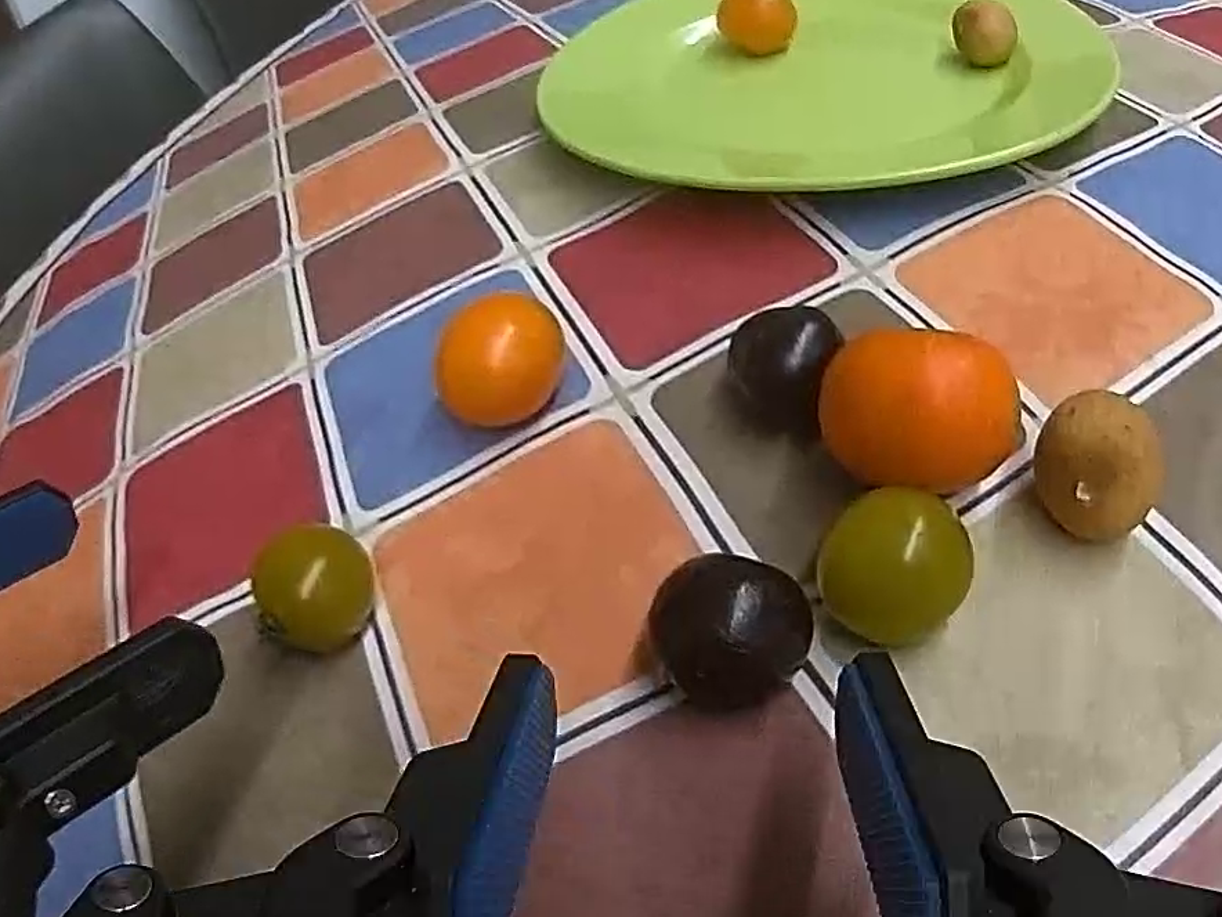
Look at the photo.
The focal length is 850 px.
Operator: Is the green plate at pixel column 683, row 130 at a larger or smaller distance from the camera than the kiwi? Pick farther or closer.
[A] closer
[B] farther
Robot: B
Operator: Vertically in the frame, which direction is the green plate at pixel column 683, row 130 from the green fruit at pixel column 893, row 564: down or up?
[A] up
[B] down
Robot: A
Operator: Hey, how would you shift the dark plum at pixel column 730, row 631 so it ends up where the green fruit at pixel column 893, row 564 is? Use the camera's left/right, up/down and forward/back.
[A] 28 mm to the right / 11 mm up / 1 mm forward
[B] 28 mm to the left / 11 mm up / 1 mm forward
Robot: A
